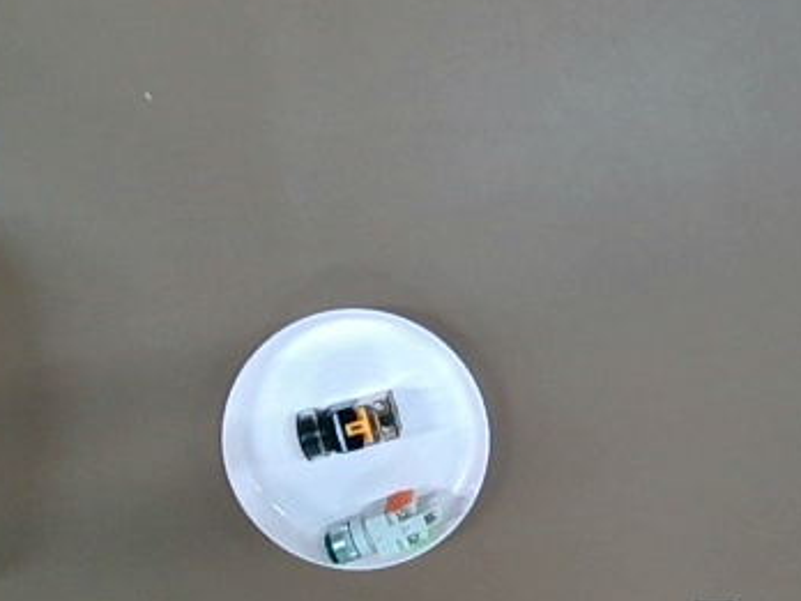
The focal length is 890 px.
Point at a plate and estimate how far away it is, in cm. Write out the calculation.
Pixel: (270, 436)
Endpoints: (261, 345), (450, 534)
Size in pixels = √((450 - 261)² + (534 - 345)²) = 267 px
Actual size ≈ 18.4 cm
Distance = focal length · actual size / size in pixels = 890 · 18.4 / 267 = 61.3 cm
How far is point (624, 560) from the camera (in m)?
0.642
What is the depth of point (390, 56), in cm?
60.7
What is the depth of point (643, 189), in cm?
61.7
